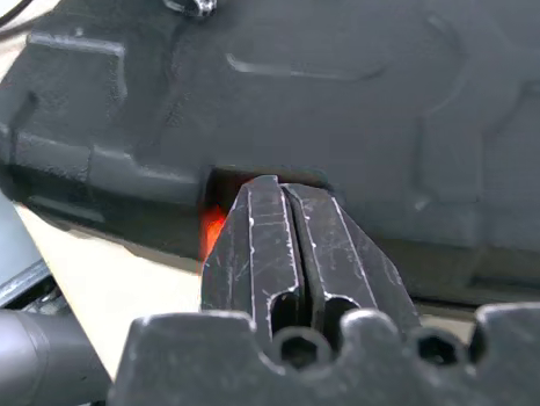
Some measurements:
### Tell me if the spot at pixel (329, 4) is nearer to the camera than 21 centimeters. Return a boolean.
True

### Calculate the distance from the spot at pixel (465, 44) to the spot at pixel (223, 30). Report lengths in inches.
About 3 inches.

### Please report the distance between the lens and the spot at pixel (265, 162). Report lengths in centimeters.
Roughly 11 centimeters.

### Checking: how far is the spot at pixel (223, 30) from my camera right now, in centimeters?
Around 14 centimeters.

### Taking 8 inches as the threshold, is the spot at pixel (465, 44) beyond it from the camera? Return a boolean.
False

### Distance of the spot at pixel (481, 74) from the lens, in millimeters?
About 125 millimeters.

